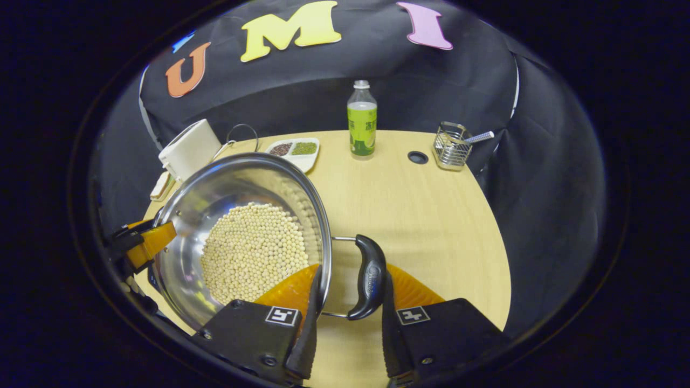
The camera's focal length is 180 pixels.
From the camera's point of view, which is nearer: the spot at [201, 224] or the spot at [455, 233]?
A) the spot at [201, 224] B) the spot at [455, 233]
A

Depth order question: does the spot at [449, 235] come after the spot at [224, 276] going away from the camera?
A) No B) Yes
B

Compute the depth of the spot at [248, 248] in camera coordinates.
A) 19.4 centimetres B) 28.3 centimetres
A

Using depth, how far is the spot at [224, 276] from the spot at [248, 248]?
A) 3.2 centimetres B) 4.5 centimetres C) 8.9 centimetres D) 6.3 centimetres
D

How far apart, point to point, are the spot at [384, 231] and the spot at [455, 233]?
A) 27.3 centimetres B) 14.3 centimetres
B

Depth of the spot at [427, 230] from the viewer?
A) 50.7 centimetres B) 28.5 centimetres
B

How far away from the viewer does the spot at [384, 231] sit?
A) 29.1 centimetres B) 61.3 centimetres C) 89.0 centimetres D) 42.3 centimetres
A

